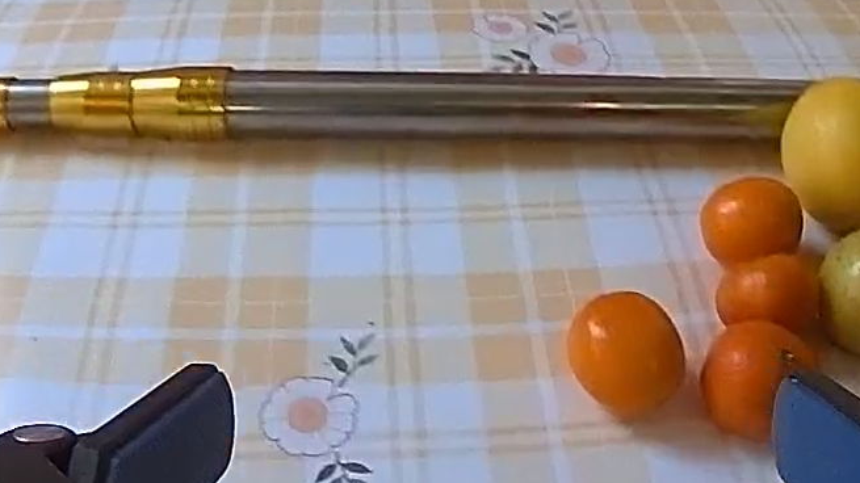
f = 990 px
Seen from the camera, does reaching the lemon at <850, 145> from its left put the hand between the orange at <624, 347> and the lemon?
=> yes
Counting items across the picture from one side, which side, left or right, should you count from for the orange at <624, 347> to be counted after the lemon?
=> right
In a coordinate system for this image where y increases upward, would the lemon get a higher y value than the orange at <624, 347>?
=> yes
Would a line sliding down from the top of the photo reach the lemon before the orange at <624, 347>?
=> yes
